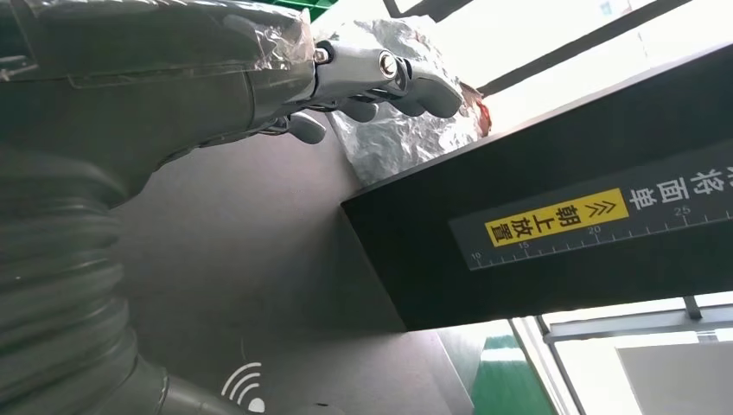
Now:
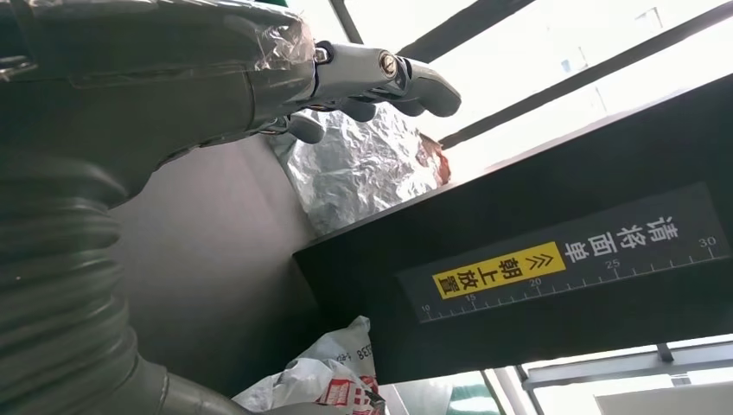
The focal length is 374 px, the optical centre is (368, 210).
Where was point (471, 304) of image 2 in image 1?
[524, 252]
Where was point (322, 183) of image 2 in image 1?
[366, 133]
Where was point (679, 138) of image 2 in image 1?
out of view
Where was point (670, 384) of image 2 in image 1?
[695, 340]
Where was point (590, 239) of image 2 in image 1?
[660, 185]
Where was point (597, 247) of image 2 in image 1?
[667, 193]
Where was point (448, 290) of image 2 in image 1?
[500, 237]
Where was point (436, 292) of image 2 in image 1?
[487, 240]
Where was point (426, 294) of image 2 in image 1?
[477, 242]
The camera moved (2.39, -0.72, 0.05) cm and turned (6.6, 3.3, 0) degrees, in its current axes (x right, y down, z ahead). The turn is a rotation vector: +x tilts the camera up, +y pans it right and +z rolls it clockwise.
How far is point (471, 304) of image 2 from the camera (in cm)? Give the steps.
Match in image 1: (524, 252)
Lens distortion: small
With the camera's turn undone = (524, 252) rotated by (-6.6, -3.3, 0) degrees = (502, 295)
Parallax in x = 502 − 471 = 31 px
Pixels from centre = 502 − 368 = 134 px
Depth = (focal length × move right − pixels from centre × move ahead) ÷ parallax = (374 × 2.39 − 134 × 0.05) ÷ 31 = (893.86 − 6.7) ÷ 31 = 887.16 ÷ 31 = 28.6 cm
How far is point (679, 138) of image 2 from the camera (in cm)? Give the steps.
Match in image 1: out of view, so can't triangulate
Estimated depth ≈ 20.2 cm
